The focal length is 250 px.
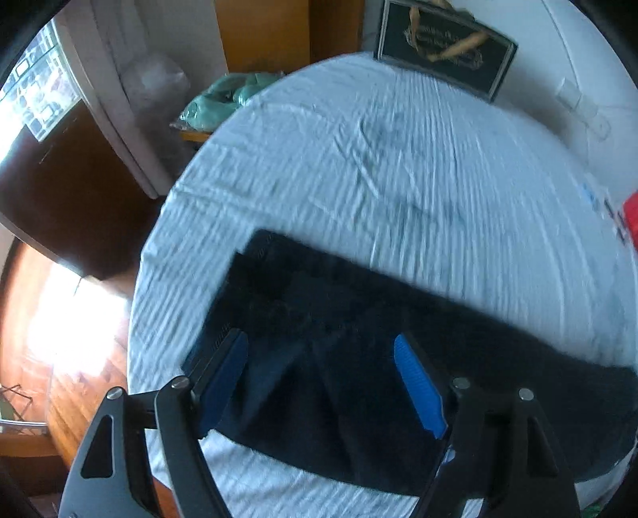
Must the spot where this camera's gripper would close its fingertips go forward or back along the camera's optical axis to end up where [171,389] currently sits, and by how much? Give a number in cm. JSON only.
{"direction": "back", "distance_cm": 6.7}

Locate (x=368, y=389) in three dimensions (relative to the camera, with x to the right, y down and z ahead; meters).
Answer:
(0.036, 0.087, 0.159)

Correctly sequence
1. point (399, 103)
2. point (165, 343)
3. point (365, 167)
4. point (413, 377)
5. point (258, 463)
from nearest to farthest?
point (413, 377), point (258, 463), point (165, 343), point (365, 167), point (399, 103)

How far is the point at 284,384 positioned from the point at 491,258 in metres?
0.23

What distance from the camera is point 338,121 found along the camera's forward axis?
27.7 centimetres

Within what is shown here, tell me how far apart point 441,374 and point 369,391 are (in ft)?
0.32

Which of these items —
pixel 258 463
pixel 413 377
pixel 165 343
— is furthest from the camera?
pixel 165 343

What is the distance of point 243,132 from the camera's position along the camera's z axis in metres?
0.27

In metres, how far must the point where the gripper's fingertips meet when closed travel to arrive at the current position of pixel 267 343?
0.06

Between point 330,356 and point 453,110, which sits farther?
point 453,110

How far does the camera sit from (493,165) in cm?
25.8

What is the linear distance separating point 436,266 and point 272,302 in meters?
0.14

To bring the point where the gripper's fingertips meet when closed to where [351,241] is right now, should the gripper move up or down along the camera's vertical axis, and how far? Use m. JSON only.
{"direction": "up", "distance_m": 0.058}

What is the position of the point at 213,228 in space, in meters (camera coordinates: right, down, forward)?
(-0.099, -0.039, 0.218)

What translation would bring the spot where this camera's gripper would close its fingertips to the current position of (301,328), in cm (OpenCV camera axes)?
(-1.2, 1.0, 4.7)

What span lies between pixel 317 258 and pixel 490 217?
203mm

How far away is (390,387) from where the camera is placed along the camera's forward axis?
159 millimetres

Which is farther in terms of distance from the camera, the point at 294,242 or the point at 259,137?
the point at 259,137

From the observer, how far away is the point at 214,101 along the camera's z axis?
47.8 cm

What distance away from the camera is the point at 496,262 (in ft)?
0.67

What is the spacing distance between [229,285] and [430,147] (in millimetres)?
282

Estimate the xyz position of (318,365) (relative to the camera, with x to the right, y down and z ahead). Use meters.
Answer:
(0.000, 0.069, 0.167)

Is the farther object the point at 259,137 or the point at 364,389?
the point at 259,137

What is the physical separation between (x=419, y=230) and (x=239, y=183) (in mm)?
187

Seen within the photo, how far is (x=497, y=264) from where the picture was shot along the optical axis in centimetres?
20.3

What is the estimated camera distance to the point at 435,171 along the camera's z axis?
24.6 centimetres

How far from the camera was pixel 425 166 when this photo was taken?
0.25m
